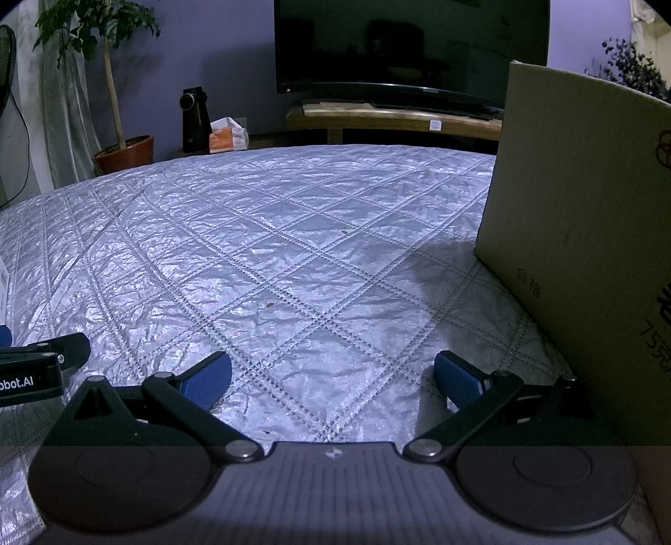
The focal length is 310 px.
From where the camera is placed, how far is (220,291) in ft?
0.64

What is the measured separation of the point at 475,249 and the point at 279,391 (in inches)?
6.72

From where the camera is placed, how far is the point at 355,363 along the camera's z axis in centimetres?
15.1

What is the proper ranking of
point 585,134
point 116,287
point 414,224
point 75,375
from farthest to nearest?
point 414,224 → point 116,287 → point 75,375 → point 585,134

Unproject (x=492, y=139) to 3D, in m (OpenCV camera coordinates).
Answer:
(0.516, -0.508, 0.876)

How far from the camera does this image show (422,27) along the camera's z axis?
76.8 centimetres

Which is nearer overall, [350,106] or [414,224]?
[414,224]

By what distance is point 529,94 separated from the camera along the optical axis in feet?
0.43

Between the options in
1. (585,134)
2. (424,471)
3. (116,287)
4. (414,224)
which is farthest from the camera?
(414,224)

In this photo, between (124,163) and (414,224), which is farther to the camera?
(124,163)

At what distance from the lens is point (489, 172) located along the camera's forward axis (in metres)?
0.40

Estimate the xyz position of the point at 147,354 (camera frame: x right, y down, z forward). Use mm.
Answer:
(-107, 35, 152)

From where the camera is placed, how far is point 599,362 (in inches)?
4.44

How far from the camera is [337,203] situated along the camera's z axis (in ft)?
0.97

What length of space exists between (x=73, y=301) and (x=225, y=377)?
172 mm

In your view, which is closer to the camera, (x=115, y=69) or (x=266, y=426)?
(x=266, y=426)

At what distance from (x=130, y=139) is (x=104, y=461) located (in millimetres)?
1433

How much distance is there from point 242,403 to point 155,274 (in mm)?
138

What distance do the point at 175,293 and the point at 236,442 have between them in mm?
163

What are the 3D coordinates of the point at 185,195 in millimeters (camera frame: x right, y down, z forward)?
(-181, -114, 333)

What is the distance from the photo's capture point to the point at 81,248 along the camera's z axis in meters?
0.25

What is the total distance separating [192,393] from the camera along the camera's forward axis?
0.324ft

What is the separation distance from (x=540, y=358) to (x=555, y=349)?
0.58 inches
